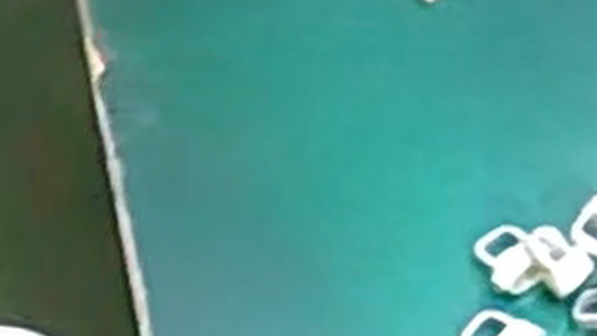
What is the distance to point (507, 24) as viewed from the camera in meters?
0.40

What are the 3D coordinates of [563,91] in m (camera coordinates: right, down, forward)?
(0.069, -0.020, 0.381)

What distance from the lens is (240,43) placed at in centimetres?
39.1

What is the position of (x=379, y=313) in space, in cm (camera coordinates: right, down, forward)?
(1.9, 3.4, 34.3)

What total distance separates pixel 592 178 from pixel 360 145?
59 mm

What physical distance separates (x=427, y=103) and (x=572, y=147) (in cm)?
3.9

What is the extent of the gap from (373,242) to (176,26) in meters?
0.09

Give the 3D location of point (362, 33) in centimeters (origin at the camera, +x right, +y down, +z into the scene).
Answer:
(1.7, -3.6, 39.2)

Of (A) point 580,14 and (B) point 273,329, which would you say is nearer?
(B) point 273,329

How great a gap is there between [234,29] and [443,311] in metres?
0.10

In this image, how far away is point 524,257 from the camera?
342mm

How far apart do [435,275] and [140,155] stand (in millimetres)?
81

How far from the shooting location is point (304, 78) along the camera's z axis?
0.38m

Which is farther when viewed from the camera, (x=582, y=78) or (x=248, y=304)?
(x=582, y=78)

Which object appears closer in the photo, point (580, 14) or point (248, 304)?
point (248, 304)

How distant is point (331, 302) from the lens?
34.7 centimetres

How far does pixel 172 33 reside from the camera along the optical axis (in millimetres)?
394

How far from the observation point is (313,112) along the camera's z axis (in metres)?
0.38

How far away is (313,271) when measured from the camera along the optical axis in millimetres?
353

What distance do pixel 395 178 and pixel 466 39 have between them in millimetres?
54

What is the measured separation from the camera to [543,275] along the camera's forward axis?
34.0 centimetres
